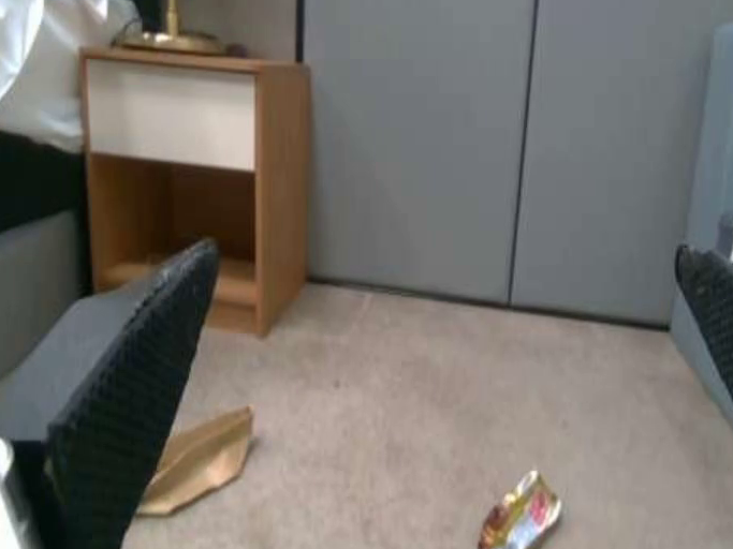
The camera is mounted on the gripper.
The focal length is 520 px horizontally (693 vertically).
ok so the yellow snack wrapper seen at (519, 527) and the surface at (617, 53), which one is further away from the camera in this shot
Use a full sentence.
When the yellow snack wrapper seen at (519, 527) and the surface at (617, 53) are compared by camera distance, the farther is the surface at (617, 53).
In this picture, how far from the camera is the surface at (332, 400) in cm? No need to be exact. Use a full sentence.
The distance from the camera to the surface at (332, 400) is 96 cm.
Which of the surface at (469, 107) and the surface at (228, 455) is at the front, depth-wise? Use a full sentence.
Weighing the surface at (469, 107) against the surface at (228, 455) for camera distance, the nearer is the surface at (228, 455).
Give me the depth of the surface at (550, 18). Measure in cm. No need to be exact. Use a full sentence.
Relative to the camera, the surface at (550, 18) sits at a depth of 118 cm.
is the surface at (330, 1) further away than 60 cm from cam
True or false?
true
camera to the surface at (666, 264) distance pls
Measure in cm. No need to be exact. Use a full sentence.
In camera coordinates, the surface at (666, 264) has a depth of 125 cm.
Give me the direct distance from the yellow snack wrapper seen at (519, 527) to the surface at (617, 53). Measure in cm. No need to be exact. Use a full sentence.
The estimated distance from the surface at (617, 53) to the yellow snack wrapper seen at (519, 527) is 87 cm.
